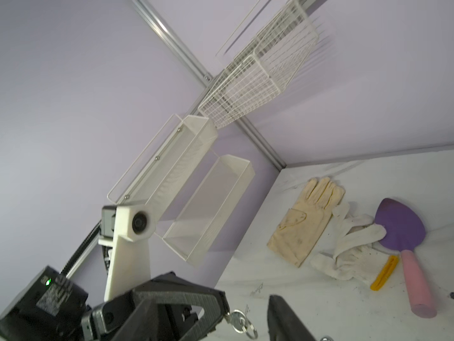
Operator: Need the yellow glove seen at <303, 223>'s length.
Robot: I make the yellow glove seen at <303, 223> about 9.2 inches.
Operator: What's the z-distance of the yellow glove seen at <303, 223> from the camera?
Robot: That's 22.8 inches.
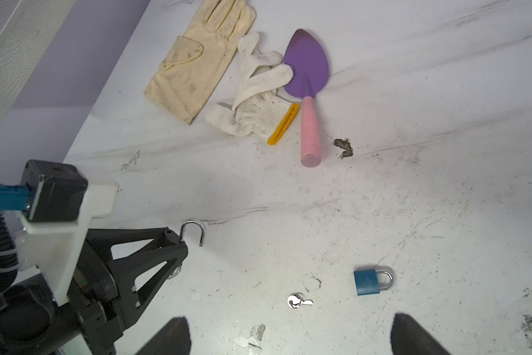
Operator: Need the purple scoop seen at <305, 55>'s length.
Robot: I make the purple scoop seen at <305, 55> about 4.0 inches.
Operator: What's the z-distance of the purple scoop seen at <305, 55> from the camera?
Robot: That's 14.9 inches.
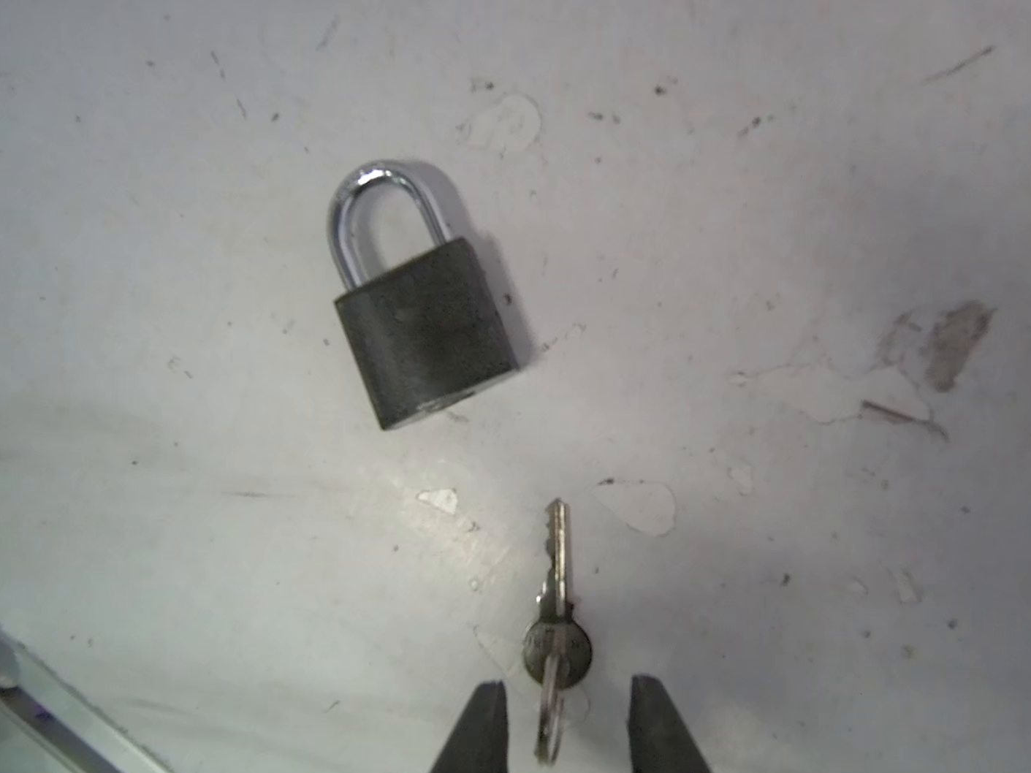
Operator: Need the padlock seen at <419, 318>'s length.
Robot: I make the padlock seen at <419, 318> about 2.2 inches.
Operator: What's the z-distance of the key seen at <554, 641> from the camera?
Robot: That's 4.4 inches.
